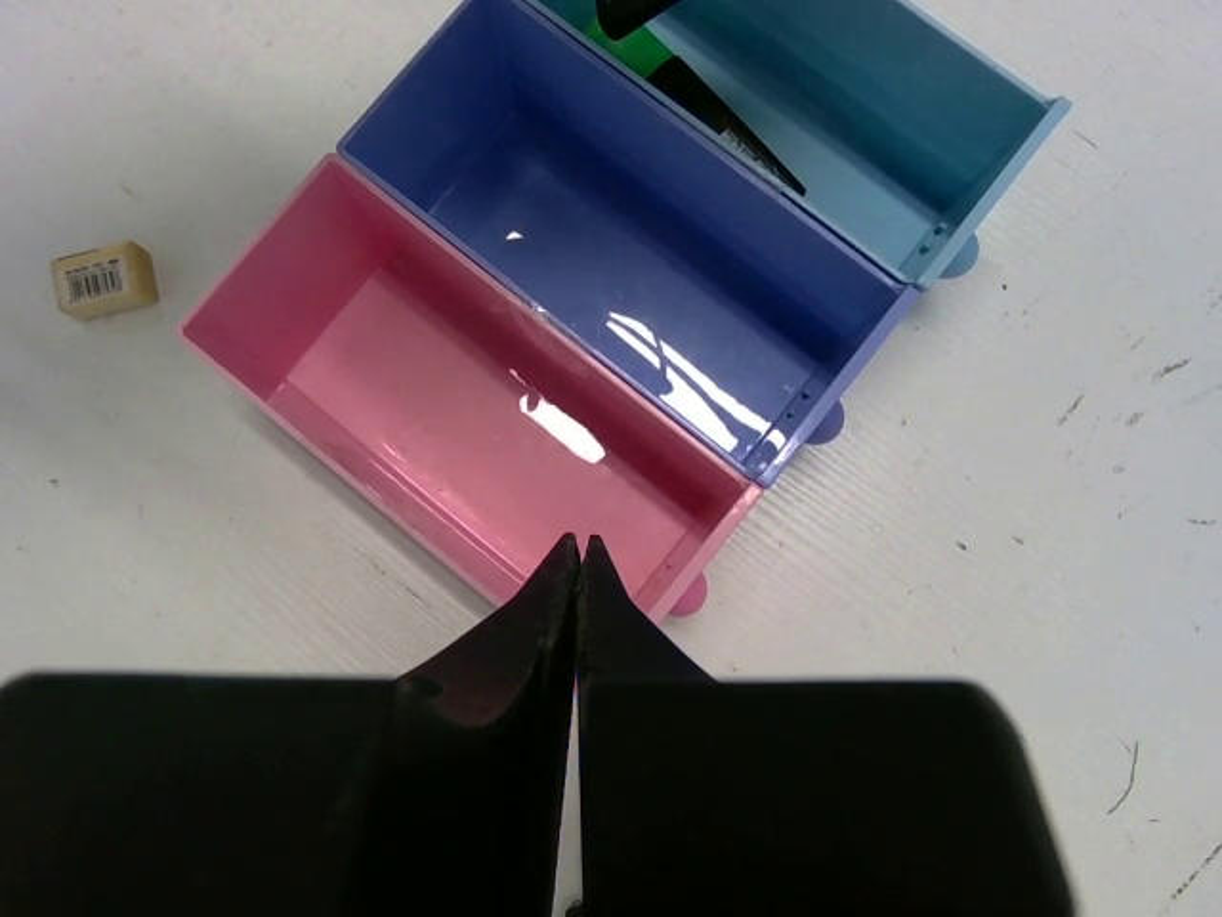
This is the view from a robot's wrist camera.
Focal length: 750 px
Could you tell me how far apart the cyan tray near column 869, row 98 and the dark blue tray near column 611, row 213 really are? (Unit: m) 0.103 m.
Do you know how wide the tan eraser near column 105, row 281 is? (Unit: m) 0.025 m.
